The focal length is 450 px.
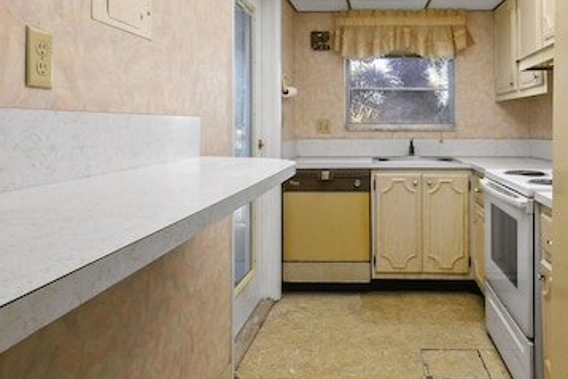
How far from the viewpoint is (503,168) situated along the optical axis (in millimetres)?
2824

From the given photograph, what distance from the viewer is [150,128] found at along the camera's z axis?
1.48 metres

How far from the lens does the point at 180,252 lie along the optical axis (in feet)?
5.74

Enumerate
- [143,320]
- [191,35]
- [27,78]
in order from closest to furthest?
1. [27,78]
2. [143,320]
3. [191,35]

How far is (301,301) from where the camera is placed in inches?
130

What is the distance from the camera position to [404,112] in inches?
150

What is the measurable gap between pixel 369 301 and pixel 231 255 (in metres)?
1.34

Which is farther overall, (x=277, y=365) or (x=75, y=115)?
(x=277, y=365)

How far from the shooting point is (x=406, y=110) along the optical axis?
3.82 meters

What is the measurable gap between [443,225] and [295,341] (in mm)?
1337

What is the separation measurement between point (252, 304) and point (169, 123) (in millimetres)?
1868

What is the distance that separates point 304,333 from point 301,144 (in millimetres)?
1719

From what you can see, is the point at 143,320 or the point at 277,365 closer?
the point at 143,320

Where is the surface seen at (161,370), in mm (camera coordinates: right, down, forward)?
(-382, 581, 1646)

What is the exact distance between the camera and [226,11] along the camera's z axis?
2.23 meters

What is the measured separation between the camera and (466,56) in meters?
3.60

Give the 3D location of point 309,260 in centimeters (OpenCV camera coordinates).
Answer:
(21, 51, 345)

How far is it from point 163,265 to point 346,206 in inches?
77.1

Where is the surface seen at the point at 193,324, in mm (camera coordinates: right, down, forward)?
(-330, 508, 1897)

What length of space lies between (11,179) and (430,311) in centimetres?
263

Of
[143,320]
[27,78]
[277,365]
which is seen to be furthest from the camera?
[277,365]

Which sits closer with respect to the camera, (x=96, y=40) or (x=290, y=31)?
(x=96, y=40)

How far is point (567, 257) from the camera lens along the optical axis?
50.3 inches
